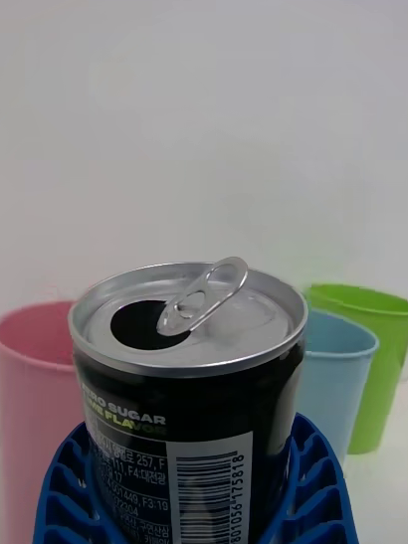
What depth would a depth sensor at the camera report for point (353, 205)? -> 64.1 cm.
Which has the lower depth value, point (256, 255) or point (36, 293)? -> Point (36, 293).
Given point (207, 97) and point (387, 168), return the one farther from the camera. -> Point (387, 168).
